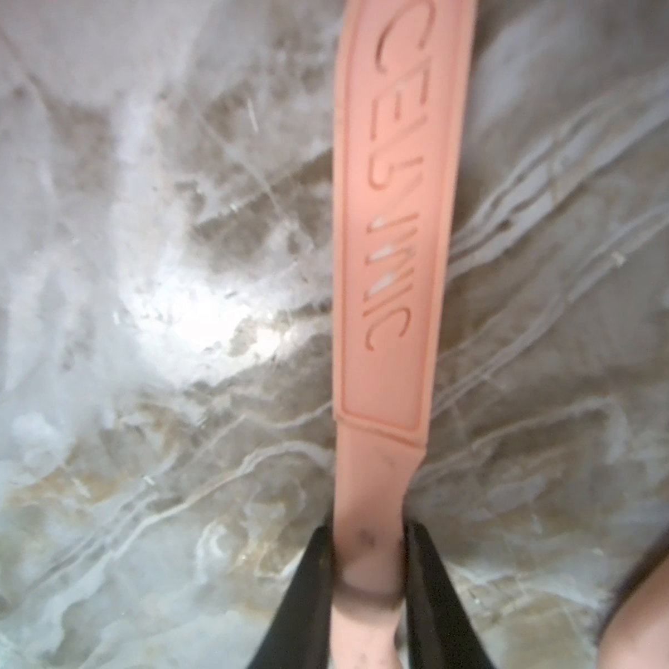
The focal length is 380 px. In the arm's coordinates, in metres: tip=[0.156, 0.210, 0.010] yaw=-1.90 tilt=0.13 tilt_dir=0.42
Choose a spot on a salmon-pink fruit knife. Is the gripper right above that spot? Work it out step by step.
Salmon-pink fruit knife: at (369, 567)
Where the gripper would land: (373, 546)
Error right in the picture: about 0.000 m
Error up in the picture: about 0.009 m (measured parallel to the ground, though from here the point appears below the landing spot)
Picture right, in the arm's axes = (cos(yaw), sin(yaw)) = (cos(-1.90), sin(-1.90)) = (-0.323, -0.946)
Picture up, in the arm's axes = (-sin(yaw), cos(yaw)) = (0.946, -0.323)
Move = error right * picture right + error up * picture up = 0.000 * (-0.323, -0.946) + 0.009 * (0.946, -0.323) = (0.009, -0.003) m
Target = tip + move = (0.156, 0.210) + (0.009, -0.003) = (0.165, 0.207) m
Distance to move = sqrt(0.009^2 + (-0.003)^2) = 0.009 m
Lined up (within 0.02 m)? 0.009 < 0.02, so yes
